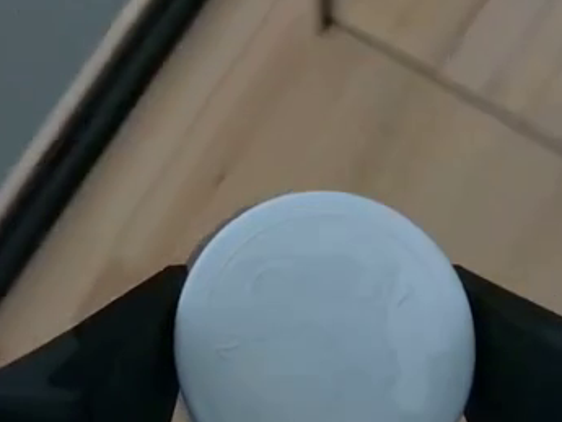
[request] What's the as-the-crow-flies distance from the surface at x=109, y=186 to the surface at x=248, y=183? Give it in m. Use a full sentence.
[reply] The surface at x=248, y=183 lies at a distance from the surface at x=109, y=186 of about 0.077 m.
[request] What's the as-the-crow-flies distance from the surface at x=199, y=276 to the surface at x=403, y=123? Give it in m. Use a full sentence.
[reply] The surface at x=403, y=123 lies at a distance from the surface at x=199, y=276 of about 0.173 m.
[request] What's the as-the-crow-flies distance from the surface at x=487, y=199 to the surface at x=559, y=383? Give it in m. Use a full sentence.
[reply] The surface at x=559, y=383 lies at a distance from the surface at x=487, y=199 of about 0.162 m.
